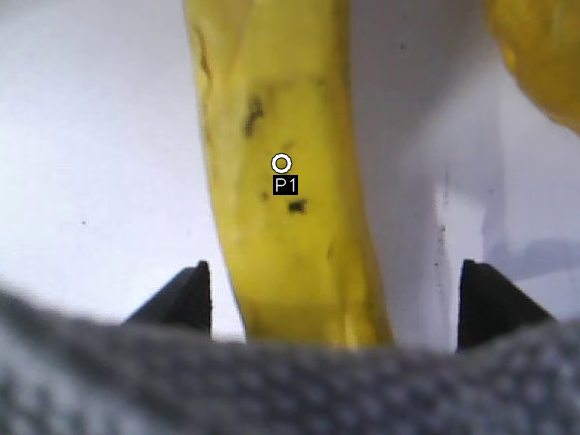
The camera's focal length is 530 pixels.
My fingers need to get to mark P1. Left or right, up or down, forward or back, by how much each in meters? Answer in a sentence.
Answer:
To bring the fingertips to mark P1, the gripper must move 0.010 m left, 0.035 m up and 0.005 m back.
